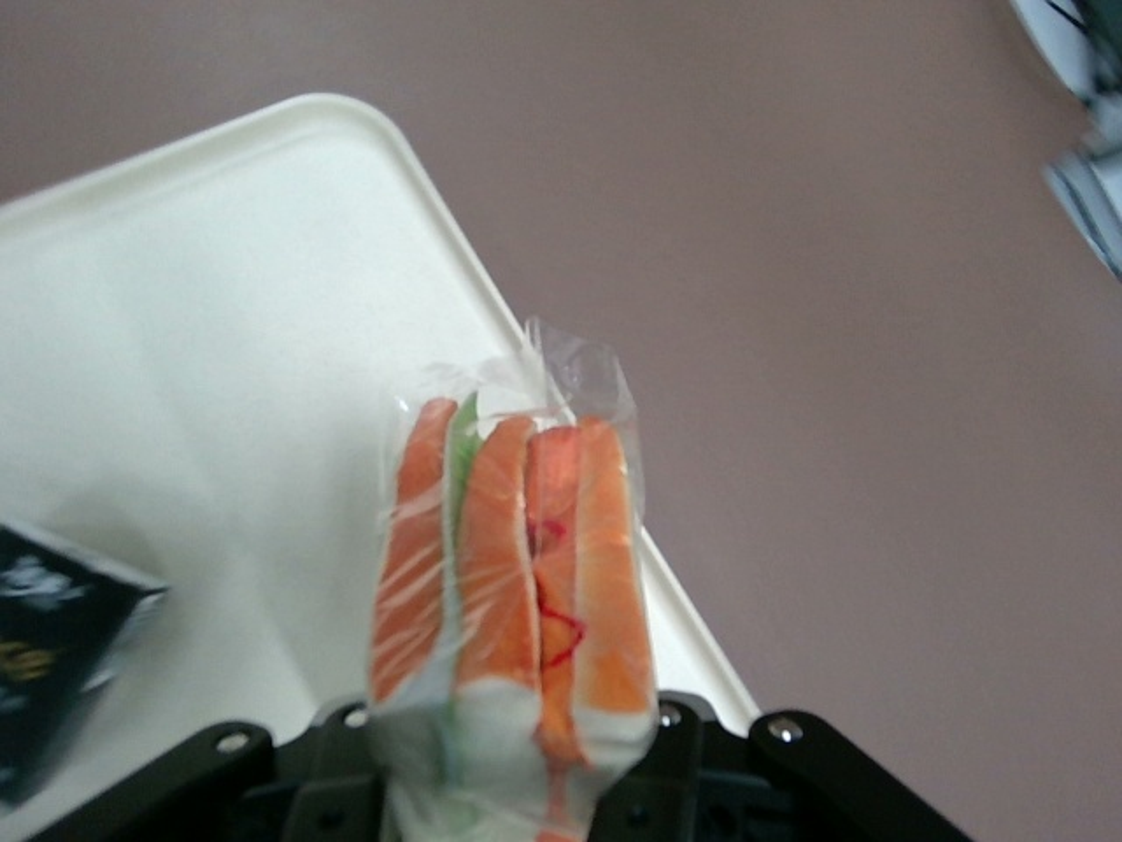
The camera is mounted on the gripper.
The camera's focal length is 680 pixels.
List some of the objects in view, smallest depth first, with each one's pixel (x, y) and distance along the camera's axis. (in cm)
1. black packet: [67, 611]; 20.2 cm
2. white tray: [202, 337]; 26.6 cm

